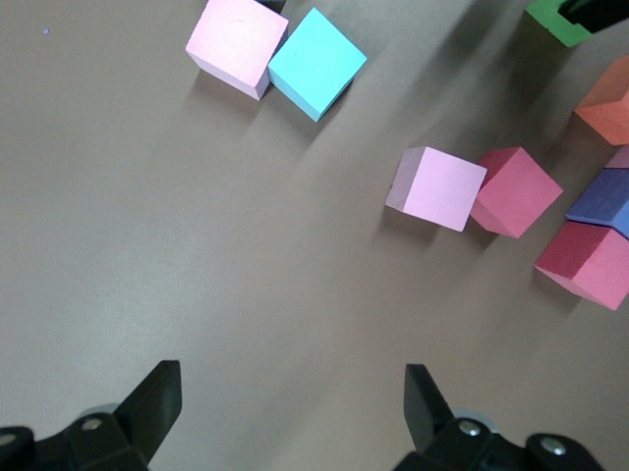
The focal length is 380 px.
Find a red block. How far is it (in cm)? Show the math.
Position in the image: (516, 191)
Opposite edges: (477, 221), (534, 162)
Apparent size = √((534 - 477)² + (221 - 162)²) = 82 px
True size ≈ 7.6 cm
Depth = focal length × true size / apparent size = 380 × 7.6 / 82 = 35.2 cm
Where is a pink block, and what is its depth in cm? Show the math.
Position in the image: (237, 36)
Opposite edges: (199, 20), (271, 57)
Apparent size = √((271 - 199)² + (57 - 20)²) = 81 px
True size ≈ 6.3 cm
Depth = focal length × true size / apparent size = 380 × 6.3 / 81 = 29.6 cm
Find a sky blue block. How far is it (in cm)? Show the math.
Position in the image: (317, 63)
Opposite edges: (287, 41), (344, 89)
Apparent size = √((344 - 287)² + (89 - 41)²) = 75 px
True size ≈ 6.0 cm
Depth = focal length × true size / apparent size = 380 × 6.0 / 75 = 30.4 cm
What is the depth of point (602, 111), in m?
0.363
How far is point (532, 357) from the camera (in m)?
0.436
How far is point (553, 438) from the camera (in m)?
0.100
